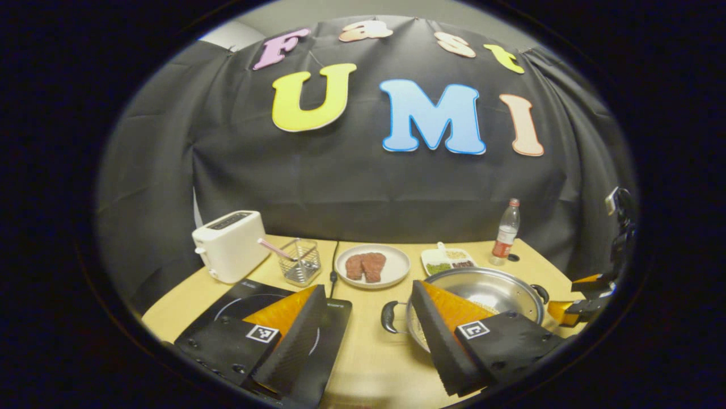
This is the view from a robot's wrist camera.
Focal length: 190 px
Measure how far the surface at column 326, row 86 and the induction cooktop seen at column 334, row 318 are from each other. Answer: Looks like 794 mm.
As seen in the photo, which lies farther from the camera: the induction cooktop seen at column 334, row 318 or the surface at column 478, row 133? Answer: It's the surface at column 478, row 133.
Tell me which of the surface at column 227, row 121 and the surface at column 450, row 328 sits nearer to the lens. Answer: The surface at column 450, row 328, it seems.
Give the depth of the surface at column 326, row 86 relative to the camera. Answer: The depth is 528 mm.
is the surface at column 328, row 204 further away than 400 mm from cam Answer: yep
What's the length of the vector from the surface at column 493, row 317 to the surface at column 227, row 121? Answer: Straight line: 1028 mm.
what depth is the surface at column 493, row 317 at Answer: Roughly 64 mm from the viewpoint.
